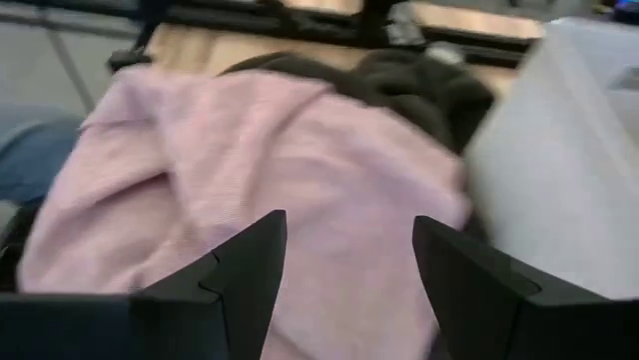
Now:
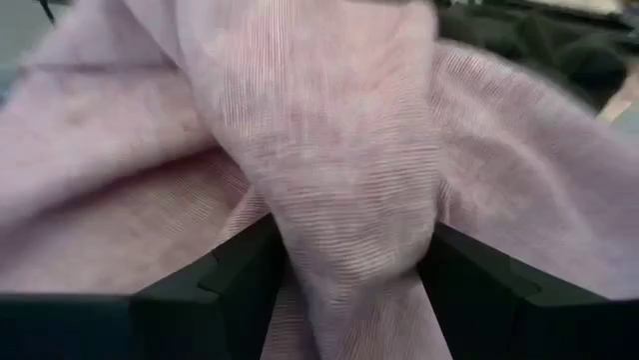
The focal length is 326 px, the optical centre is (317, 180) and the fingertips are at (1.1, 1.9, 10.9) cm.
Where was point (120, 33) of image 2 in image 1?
[132, 106]
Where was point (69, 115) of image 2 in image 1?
[109, 153]
